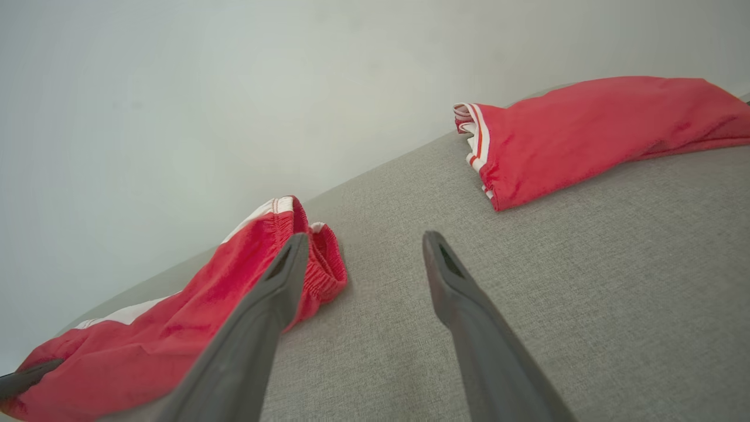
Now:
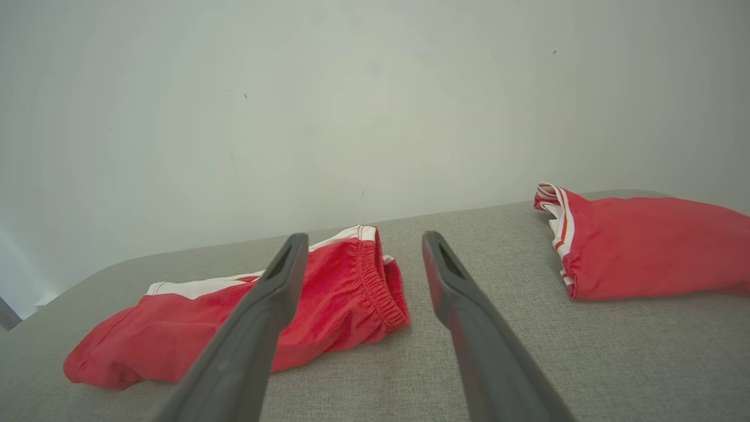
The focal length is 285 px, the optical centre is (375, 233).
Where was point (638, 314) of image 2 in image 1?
[564, 206]
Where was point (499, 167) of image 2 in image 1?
[423, 104]
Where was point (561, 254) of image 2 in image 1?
[477, 168]
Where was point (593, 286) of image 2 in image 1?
[513, 191]
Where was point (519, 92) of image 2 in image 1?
[418, 17]
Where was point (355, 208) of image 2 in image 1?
[295, 190]
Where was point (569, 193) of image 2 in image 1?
[483, 107]
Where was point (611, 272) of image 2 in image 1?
[529, 172]
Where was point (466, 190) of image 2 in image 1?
[398, 137]
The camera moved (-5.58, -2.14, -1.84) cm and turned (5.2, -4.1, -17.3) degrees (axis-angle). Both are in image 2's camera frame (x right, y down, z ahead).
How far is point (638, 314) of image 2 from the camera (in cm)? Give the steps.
Same point in image 1: (564, 206)
Lens distortion: too large to triangulate
Depth ≈ 21.5 cm
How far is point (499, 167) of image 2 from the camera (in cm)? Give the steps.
Same point in image 1: (423, 104)
Lens distortion: small
Without the rotation = (423, 104) rotated by (-5.2, 4.1, 17.3) degrees = (474, 154)
Shift in x = 474 − 499 = -25 px
Pixels from centre = 474 − 375 = 99 px
Depth = (focal length × move right − pixels from centre × move ahead) ÷ shift = (285 × (-5.58) − 99 × (-1.84)) ÷ (-25) = (-1590.3 − (-182.16)) ÷ (-25) = -1408.14 ÷ (-25) = 56.3 cm
